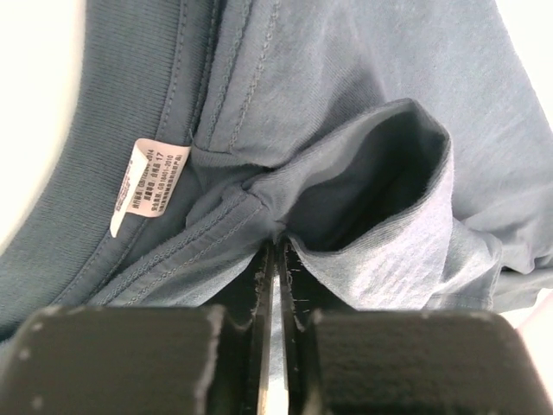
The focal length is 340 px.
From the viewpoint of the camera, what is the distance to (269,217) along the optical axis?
120 mm

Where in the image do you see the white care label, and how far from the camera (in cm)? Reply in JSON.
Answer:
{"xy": [147, 186], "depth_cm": 10.3}

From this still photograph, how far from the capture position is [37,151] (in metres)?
0.088

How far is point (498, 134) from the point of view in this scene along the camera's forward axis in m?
0.201

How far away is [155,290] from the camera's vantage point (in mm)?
119

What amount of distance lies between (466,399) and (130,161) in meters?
0.095

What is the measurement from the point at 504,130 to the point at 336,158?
14.2cm

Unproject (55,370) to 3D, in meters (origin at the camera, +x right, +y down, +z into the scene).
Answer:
(-0.021, 0.015, 0.031)

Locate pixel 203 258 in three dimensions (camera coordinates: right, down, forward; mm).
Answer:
(-26, 18, 119)

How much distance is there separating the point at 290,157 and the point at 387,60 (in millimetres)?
58

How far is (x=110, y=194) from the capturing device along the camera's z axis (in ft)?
0.330

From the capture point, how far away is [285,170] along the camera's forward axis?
0.359 feet

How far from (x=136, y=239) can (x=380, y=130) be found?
3.79 inches

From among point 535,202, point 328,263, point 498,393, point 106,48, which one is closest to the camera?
point 498,393

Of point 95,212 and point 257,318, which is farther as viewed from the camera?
point 95,212

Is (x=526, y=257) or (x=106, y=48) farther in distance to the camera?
(x=526, y=257)

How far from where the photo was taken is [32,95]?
81mm

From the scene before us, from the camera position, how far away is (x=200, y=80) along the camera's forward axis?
9.4cm
